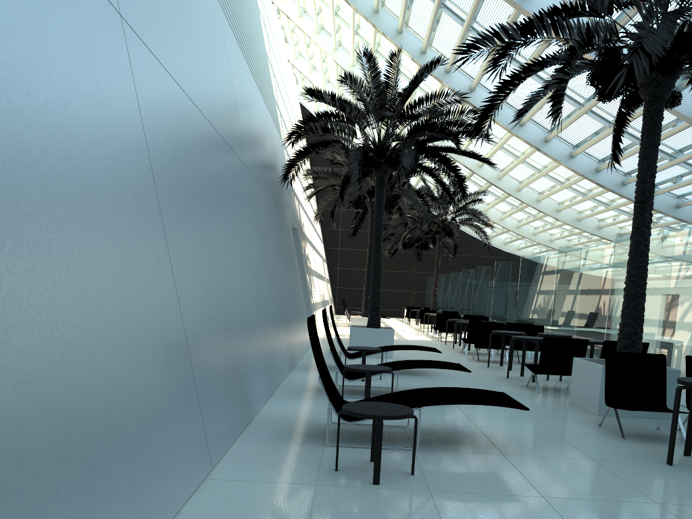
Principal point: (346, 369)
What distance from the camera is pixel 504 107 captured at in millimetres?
18661

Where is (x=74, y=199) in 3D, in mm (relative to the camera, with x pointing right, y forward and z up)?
(-1328, 2884, 833)

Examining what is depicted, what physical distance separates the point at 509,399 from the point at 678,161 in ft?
44.6

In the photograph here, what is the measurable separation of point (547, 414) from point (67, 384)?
20.4 ft

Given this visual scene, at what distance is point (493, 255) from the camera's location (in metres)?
37.7

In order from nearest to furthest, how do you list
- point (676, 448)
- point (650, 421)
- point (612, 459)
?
point (612, 459) < point (676, 448) < point (650, 421)

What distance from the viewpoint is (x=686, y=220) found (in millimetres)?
19041

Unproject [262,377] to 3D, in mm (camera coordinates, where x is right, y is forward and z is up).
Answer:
(-1034, 7301, -103)

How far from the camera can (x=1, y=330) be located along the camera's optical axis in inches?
83.2

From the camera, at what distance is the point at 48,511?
2.22 m

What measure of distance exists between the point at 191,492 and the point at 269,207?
27.1 feet

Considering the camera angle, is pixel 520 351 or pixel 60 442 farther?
pixel 520 351

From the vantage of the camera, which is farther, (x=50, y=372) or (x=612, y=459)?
(x=612, y=459)

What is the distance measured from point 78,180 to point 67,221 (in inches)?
12.7

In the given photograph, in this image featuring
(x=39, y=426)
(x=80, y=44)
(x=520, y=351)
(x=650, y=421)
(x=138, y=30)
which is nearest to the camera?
(x=39, y=426)

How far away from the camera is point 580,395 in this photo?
8.12 m

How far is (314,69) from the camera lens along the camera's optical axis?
30.2 m

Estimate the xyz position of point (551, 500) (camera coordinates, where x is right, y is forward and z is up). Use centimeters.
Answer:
(146, 419, -93)

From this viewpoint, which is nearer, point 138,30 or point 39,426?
point 39,426

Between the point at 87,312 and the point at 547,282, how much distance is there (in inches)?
545

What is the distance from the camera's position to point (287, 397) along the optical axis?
25.3 feet

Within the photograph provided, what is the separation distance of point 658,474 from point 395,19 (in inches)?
703

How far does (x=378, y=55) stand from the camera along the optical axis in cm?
2148
